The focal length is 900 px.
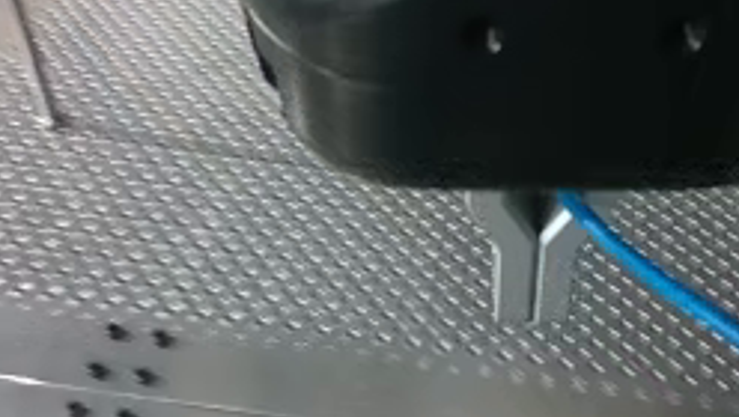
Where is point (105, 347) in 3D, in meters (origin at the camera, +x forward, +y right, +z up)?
(0.588, -0.165, -0.088)

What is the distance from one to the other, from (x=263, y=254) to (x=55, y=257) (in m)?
0.14

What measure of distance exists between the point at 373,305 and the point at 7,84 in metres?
0.38

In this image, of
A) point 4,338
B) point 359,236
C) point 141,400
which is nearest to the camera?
point 141,400

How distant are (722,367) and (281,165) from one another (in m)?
0.36

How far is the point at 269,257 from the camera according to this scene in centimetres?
64.4

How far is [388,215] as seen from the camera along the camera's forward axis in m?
0.67

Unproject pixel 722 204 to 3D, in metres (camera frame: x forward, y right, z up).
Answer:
(0.680, 0.273, 0.004)

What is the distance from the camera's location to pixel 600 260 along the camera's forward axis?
2.097ft

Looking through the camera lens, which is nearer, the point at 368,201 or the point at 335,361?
the point at 335,361

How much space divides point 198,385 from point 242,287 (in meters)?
0.08

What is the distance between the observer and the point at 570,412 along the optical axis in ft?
1.79

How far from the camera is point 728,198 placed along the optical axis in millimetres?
685

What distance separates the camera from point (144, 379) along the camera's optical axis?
56.7cm

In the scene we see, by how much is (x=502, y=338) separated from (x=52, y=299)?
295 millimetres

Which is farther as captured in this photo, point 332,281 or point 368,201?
point 368,201

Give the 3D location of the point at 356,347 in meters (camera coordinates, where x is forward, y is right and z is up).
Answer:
(0.584, -0.009, -0.089)

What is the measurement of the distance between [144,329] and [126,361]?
0.03 m

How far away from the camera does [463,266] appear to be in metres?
0.64

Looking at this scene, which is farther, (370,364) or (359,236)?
(359,236)

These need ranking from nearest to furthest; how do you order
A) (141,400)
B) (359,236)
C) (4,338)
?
(141,400) → (4,338) → (359,236)

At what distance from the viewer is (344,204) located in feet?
2.24

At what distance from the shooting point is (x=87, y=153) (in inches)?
28.53
